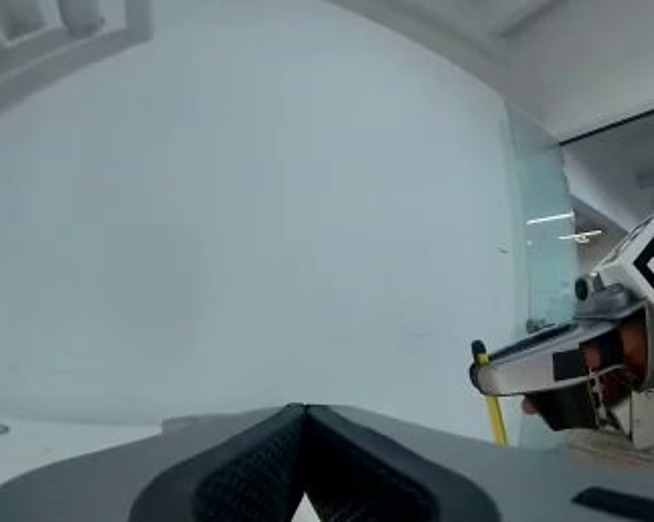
Which one is closer up, the surface at column 51, row 49 or the surface at column 175, row 9?

The surface at column 51, row 49 is closer to the camera.

Depth check: is the surface at column 432, row 401 in front of the surface at column 128, row 31 from the camera's point of view? Reply YES or NO.

NO

How far back from the lens is the surface at column 98, row 85?

Maybe 0.738 m.

Give the depth of the surface at column 335, row 148 relative to the camera.

The camera is 1.108 m from the surface at column 335, row 148.

How far away does the surface at column 373, row 207 sit from the point where this was shot?

About 1.160 m from the camera.

